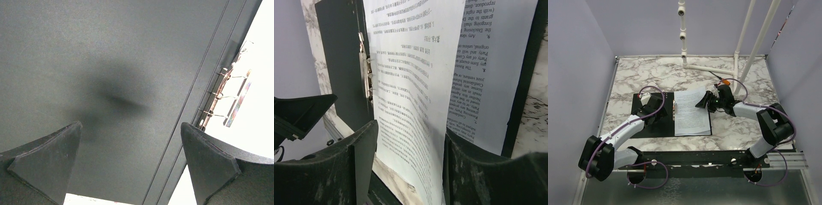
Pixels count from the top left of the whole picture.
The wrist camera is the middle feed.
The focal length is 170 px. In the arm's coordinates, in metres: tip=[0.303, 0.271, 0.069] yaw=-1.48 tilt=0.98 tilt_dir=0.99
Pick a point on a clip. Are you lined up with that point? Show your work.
Clip: pixel (364, 72)
Spot straight below the gripper: (443, 111)
Error right in the picture ~ -0.141 m
Error up in the picture ~ 0.030 m
Picture right, in the arm's axes = (cos(yaw), sin(yaw)) = (cos(-1.48), sin(-1.48)) = (0.091, -0.996)
Picture up, in the arm's axes = (-sin(yaw), cos(yaw)) = (0.996, 0.091)
Move = error right * picture right + error up * picture up = -0.141 * (0.091, -0.996) + 0.030 * (0.996, 0.091) = (0.017, 0.143) m
New position = tip + move = (0.303, 0.271) + (0.017, 0.143) = (0.320, 0.414) m
Distance to move = sqrt(0.017**2 + 0.143**2) = 0.144 m
Lined up (within 0.02 m)? 0.144 >= 0.02, so no
